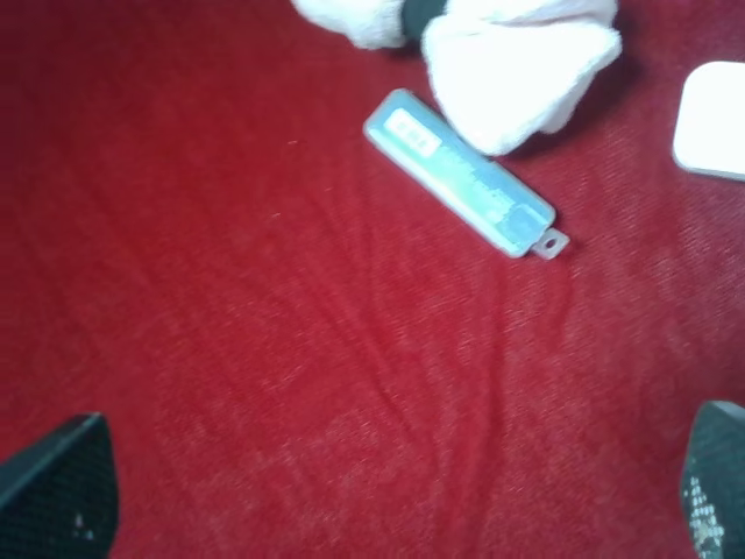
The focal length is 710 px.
how big is the pale blue case lengthwise
(A) 1.7 inches
(B) 3.8 inches
(C) 5.6 inches
(D) 2.5 inches
C
Does the pale blue case have a width larger than 2 inches?
(A) Yes
(B) No
B
Taking depth into account, what's the distance between the pale blue case at pixel (460,175) and the towel at pixel (512,58)?
(A) 10.1 inches
(B) 1.6 inches
(C) 3.0 inches
(D) 5.5 inches
C
